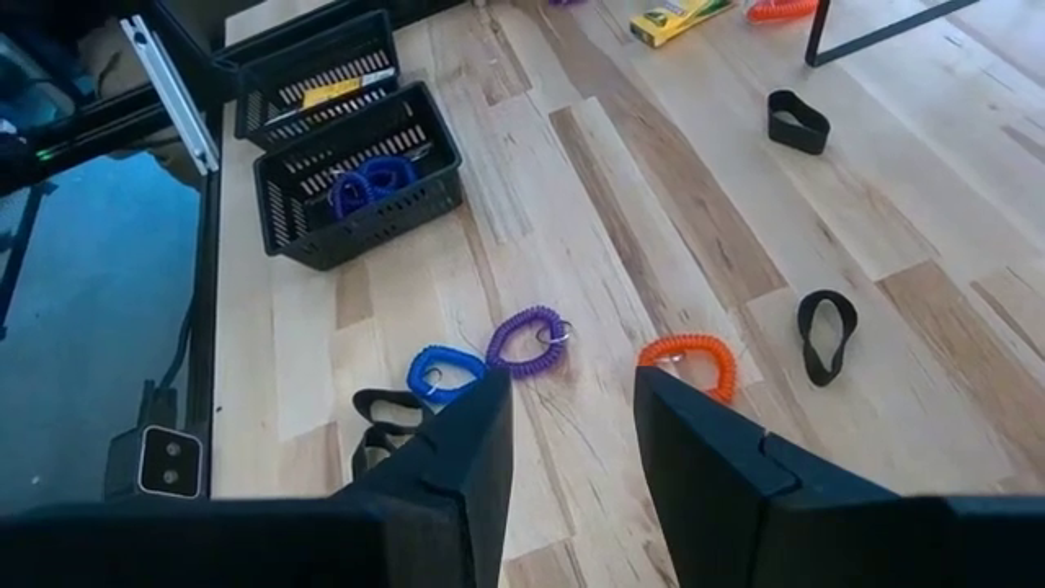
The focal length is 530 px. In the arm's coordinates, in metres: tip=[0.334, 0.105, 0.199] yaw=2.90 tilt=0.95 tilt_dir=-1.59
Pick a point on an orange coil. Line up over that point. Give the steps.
Orange coil: pixel (673, 345)
Spot straight below the gripper: (669, 528)
Offset right in the image ≈ 0.016 m
Offset up in the image ≈ 0.103 m
Image right, in the arm's axes = (cos(yaw), sin(yaw)) = (cos(2.90), sin(2.90)) = (-0.971, 0.239)
Image up, in the arm's axes = (-sin(yaw), cos(yaw)) = (-0.239, -0.971)
Move = offset right × image right + offset up × image up = 0.016 × (-0.971, 0.239) + 0.103 × (-0.239, -0.971) = (-0.040, -0.096) m
Goal = tip + move = (0.334, 0.105) + (-0.040, -0.096) = (0.294, 0.009) m
Distance to move = √((-0.040)² + (-0.096)²) = 0.104 m
Lined up before moving (within 0.02 m)? 0.104 ≥ 0.02, so no
